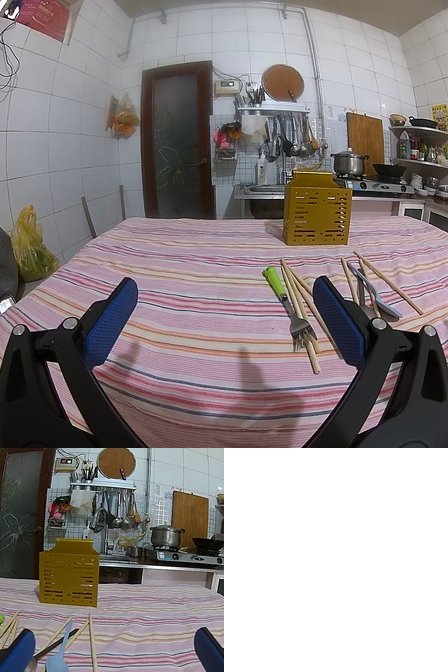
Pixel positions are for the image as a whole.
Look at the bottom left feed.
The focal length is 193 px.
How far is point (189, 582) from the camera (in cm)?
138.6
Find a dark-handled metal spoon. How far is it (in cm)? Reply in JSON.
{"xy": [51, 649], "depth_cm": 27.1}
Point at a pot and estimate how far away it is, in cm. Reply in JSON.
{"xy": [165, 536], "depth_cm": 142.0}
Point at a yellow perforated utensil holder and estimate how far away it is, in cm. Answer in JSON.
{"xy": [68, 578], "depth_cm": 46.4}
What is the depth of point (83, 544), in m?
0.53
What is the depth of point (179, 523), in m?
1.79
